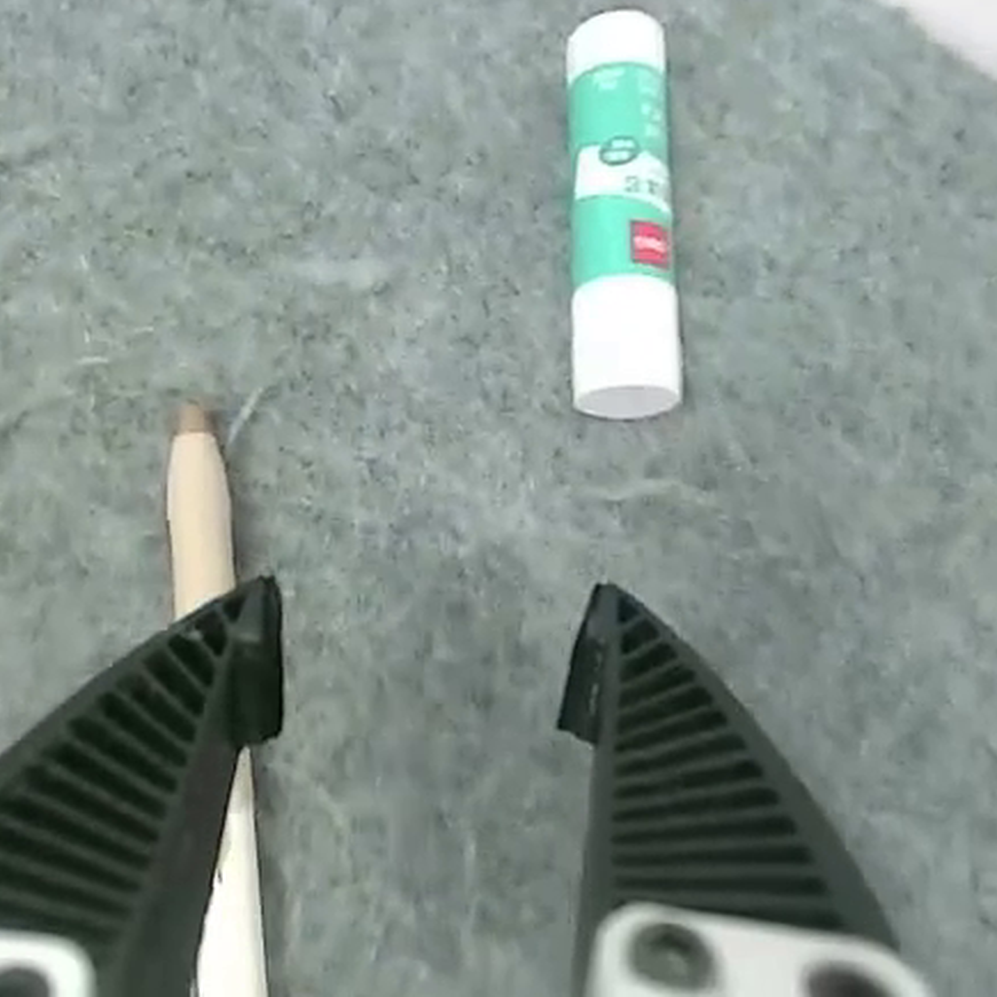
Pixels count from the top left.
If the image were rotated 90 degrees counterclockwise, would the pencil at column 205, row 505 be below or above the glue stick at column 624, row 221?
below
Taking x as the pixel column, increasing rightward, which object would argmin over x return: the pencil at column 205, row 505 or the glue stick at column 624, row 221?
the pencil
